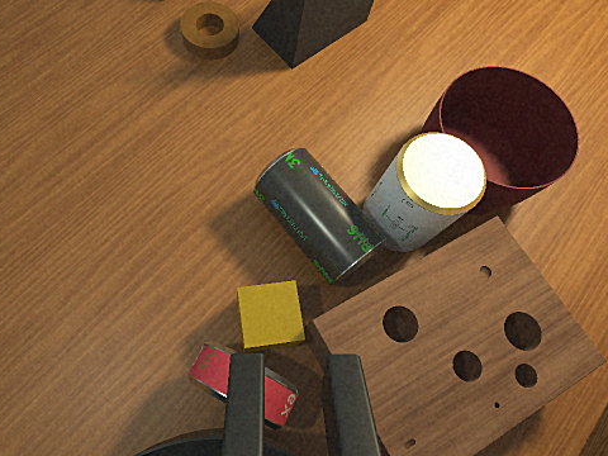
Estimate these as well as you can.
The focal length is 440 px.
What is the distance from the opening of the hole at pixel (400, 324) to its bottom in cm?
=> 2.8
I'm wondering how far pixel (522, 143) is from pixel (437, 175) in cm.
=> 20.0
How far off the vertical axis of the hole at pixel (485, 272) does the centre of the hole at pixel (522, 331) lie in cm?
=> 5.4
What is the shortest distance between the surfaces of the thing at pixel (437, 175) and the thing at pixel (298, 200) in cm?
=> 0.6
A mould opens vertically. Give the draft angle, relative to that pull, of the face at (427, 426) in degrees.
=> 90
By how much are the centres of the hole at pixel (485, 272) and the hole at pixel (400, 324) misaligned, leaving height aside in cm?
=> 8.9
